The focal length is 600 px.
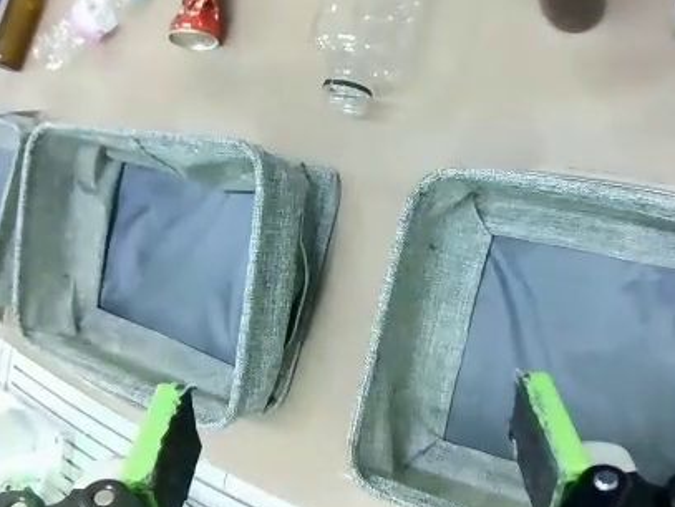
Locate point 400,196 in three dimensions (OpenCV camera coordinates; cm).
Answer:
(5.1, -4.6, 47.7)

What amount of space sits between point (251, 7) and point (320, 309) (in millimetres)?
314

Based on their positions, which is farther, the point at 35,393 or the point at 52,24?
the point at 35,393

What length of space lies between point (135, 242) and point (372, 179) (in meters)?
0.265

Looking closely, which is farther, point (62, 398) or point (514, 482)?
point (62, 398)

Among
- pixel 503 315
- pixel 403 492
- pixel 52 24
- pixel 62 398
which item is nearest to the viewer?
pixel 403 492

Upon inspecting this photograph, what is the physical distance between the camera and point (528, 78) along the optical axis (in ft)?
1.439

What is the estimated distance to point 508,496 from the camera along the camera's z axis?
0.405 m

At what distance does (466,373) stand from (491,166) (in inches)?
6.23

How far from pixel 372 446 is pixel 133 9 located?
56.8cm

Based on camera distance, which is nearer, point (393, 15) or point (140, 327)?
point (393, 15)

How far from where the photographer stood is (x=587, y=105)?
0.415 m

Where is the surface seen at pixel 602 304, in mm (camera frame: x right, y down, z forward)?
(186, 37, 393)

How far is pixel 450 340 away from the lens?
439 mm

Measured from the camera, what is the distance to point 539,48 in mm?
436

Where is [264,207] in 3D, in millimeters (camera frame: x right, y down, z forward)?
(-51, -32, 414)

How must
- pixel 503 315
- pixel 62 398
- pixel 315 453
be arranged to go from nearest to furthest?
pixel 503 315 < pixel 315 453 < pixel 62 398

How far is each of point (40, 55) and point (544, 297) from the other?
713 millimetres

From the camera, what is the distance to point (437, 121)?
1.542 ft

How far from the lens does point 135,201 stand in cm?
60.3

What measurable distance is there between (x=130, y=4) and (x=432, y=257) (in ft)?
1.629

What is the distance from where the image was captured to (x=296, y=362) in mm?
500

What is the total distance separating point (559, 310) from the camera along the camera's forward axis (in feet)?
1.337
